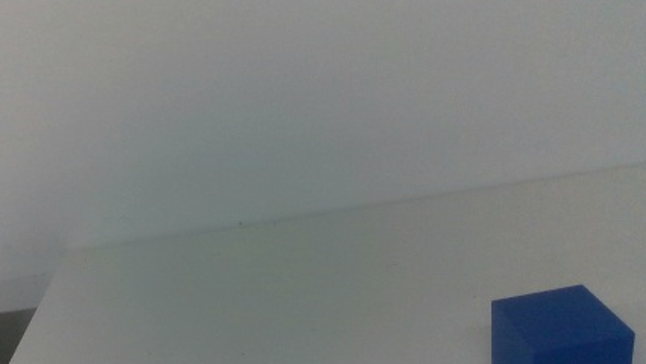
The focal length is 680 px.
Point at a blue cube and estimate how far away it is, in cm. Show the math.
Position in the image: (563, 342)
Endpoints: (492, 353), (631, 353)
Apparent size = 631 − 492 = 139 px
Actual size ≈ 6.9 cm
Depth = focal length × actual size ÷ apparent size = 680 × 6.9 ÷ 139 = 33.8 cm
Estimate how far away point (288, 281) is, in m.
0.539
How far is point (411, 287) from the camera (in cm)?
49.9
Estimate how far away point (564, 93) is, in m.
0.592
